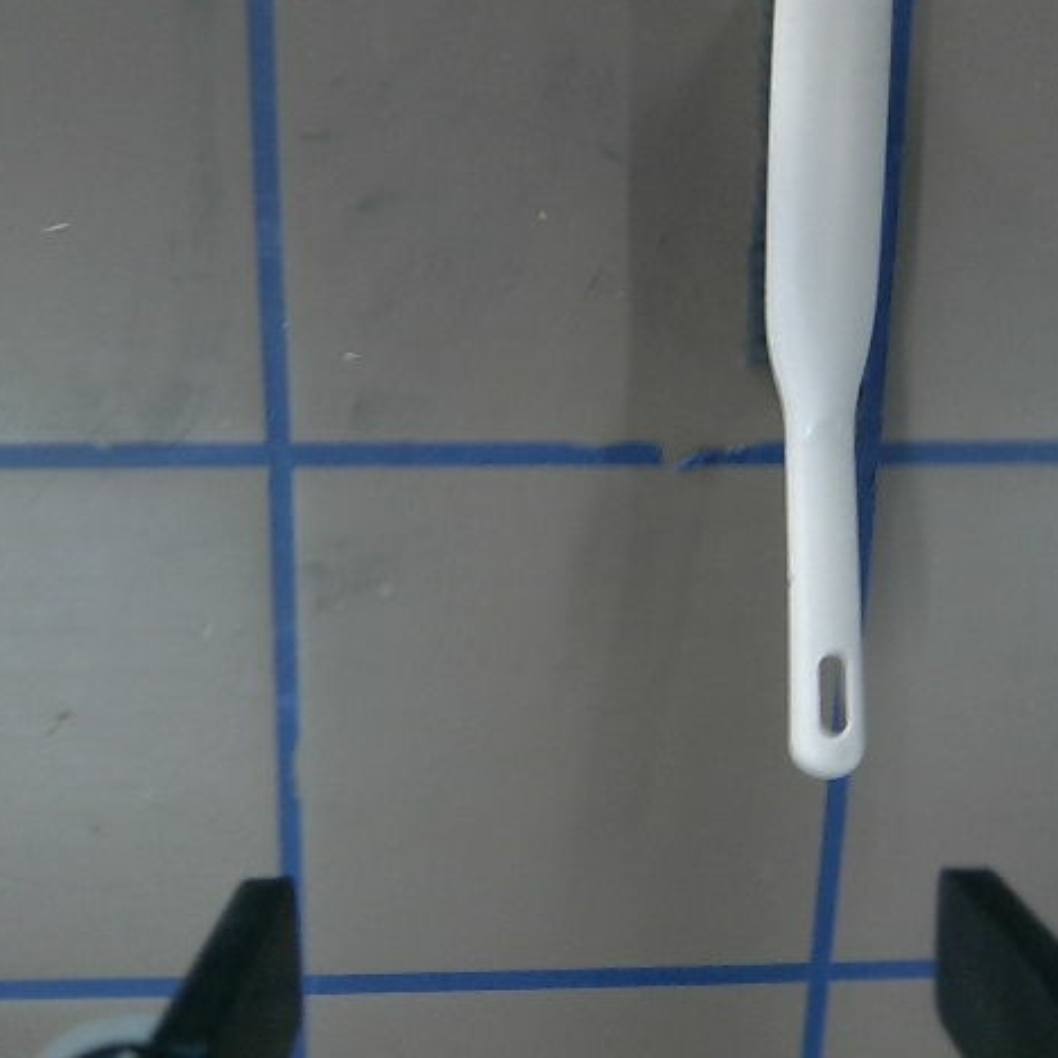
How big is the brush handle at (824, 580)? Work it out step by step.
True size ≈ 12.4 cm
Opposite edges: (822, 417), (828, 776)
Apparent size = √((828 − 822)² + (776 − 417)²) = 359 px
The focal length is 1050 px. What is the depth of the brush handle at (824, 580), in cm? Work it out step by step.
Depth = focal length × true size / apparent size = 1050 × 12.4 / 359 = 36.3 cm
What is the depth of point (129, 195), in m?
0.392
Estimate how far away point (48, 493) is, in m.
0.415
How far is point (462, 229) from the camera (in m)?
0.400
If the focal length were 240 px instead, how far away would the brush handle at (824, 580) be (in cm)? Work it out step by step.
Depth = focal length × true size / apparent size = 240 × 12.4 / 359 = 8.3 cm
